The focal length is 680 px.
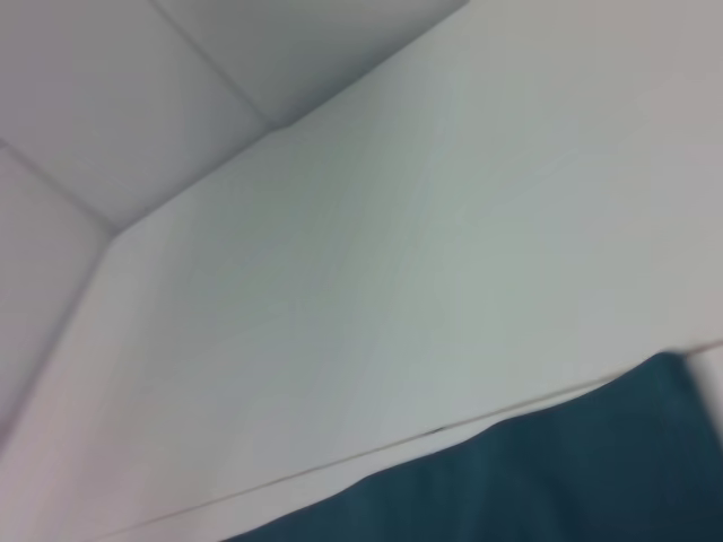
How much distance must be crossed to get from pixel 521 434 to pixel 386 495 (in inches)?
3.81

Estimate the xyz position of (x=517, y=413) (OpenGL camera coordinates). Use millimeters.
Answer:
(88, -83, -405)

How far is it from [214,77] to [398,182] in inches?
16.46

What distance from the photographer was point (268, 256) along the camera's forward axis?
0.759m

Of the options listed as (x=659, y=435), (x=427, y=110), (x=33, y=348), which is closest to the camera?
(x=659, y=435)

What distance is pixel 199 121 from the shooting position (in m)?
1.015

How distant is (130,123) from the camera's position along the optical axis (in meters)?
1.025

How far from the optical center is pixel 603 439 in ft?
1.165

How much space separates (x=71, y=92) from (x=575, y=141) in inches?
29.91

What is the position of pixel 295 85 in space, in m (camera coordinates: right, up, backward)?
(-0.102, 0.261, -0.957)

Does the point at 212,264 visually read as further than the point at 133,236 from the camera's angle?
No

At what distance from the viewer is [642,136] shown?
48.4 centimetres

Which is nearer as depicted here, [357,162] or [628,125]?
[628,125]

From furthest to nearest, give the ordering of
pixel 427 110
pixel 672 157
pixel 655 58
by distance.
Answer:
pixel 427 110 > pixel 655 58 > pixel 672 157

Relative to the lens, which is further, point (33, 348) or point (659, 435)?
point (33, 348)

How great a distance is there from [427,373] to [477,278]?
0.268ft

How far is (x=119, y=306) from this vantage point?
96.6 centimetres

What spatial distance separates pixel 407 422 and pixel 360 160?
1.221ft

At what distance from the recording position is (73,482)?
0.723m

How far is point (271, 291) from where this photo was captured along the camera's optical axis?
0.703m

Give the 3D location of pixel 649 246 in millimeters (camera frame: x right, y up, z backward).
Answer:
(171, 16, -420)

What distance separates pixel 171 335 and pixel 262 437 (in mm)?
286

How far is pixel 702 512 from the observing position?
1.001 feet
